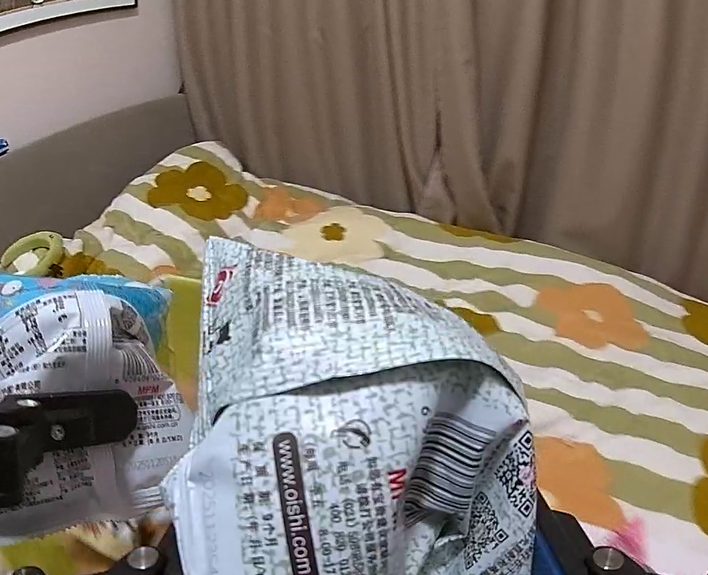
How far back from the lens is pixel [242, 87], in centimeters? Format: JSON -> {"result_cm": 138.4}
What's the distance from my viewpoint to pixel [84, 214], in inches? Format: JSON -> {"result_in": 44.8}
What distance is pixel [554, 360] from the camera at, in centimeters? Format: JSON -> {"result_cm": 73.3}
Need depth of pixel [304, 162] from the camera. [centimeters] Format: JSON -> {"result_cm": 150.0}
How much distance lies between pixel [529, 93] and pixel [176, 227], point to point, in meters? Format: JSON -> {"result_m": 0.997}
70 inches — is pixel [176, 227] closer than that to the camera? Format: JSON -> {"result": true}
